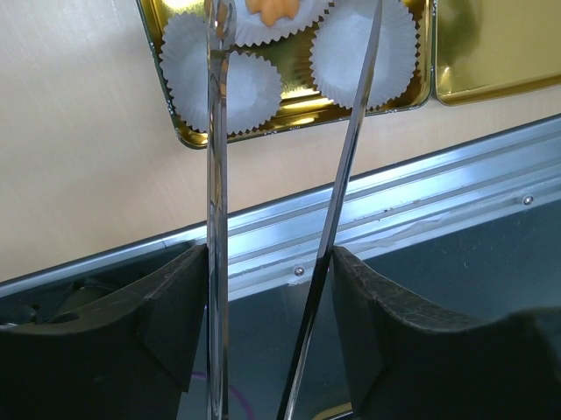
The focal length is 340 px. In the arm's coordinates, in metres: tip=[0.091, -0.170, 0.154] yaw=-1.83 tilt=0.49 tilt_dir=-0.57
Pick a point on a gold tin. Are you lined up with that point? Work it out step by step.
Gold tin: pixel (304, 108)
Going straight down, the gripper lands at: (247, 160)
Gap right in the picture ~ 0.041 m
Gap up in the picture ~ 0.044 m
Picture right, in the arm's axes = (cos(yaw), sin(yaw)) = (cos(-1.83), sin(-1.83)) = (-0.256, -0.967)
Picture up, in the arm's axes = (-sin(yaw), cos(yaw)) = (0.967, -0.256)
Move = gap right * picture right + gap up * picture up = 0.041 * (-0.256, -0.967) + 0.044 * (0.967, -0.256) = (0.032, -0.051) m
New position = tip + move = (0.091, -0.170) + (0.032, -0.051) = (0.123, -0.221) m
Length of the move = sqrt(0.032**2 + (-0.051)**2) = 0.060 m
Lined up (within 0.02 m)? 0.060 >= 0.02, so no
